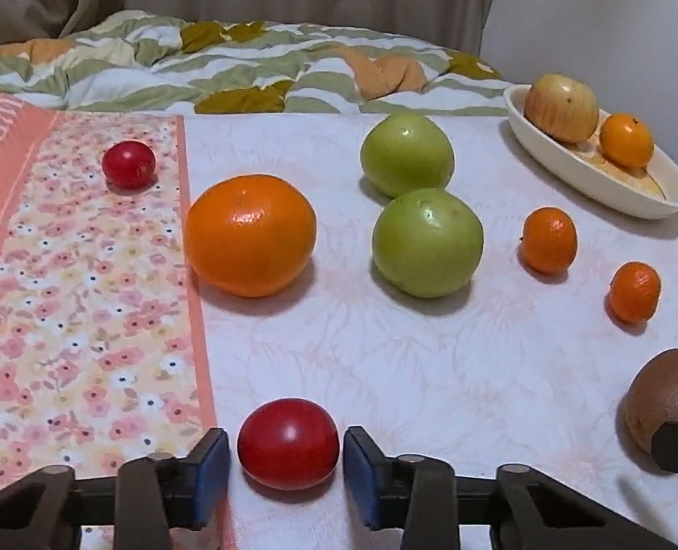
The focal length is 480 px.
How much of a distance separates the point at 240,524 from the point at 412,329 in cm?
11.5

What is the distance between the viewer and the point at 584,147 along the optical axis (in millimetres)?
418

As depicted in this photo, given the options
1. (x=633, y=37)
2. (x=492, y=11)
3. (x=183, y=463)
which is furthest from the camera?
(x=492, y=11)

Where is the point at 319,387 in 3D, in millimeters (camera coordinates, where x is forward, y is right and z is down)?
(185, -7, 44)

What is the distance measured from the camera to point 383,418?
179 millimetres

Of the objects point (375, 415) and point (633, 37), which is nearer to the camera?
point (375, 415)

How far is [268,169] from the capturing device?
29.6cm

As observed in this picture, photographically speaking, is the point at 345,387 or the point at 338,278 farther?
the point at 338,278

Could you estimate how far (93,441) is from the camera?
0.150 m

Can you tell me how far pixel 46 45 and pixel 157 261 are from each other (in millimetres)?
962

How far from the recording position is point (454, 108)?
91.0 centimetres

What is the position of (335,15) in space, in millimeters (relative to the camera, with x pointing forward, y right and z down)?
(1363, 9, -828)

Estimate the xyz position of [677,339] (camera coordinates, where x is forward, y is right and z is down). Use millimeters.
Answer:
(247, 217, 33)

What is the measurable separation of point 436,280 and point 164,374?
12.3 cm

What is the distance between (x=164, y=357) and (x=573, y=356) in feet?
0.635

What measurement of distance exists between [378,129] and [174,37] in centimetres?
94.5

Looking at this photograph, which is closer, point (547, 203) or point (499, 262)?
point (499, 262)

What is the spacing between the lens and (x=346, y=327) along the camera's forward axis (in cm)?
21.0

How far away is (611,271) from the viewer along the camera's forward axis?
0.282m

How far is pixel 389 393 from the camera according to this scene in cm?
18.8

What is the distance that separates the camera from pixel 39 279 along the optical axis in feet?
0.662

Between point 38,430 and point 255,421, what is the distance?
0.089m

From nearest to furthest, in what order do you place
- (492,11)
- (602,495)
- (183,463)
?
(183,463) < (602,495) < (492,11)
